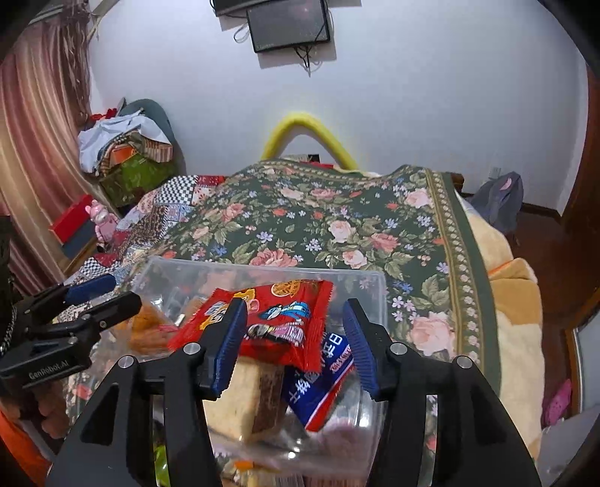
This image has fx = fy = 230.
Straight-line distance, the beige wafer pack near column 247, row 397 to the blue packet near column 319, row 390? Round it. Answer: 0.06 meters
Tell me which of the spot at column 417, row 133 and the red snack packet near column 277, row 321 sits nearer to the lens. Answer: the red snack packet near column 277, row 321
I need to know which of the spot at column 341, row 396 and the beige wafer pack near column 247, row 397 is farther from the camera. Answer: the spot at column 341, row 396
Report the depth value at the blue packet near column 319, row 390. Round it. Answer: 0.16 meters
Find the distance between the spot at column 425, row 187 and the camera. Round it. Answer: 0.40 meters
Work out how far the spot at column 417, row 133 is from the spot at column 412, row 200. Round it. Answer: 0.99 meters
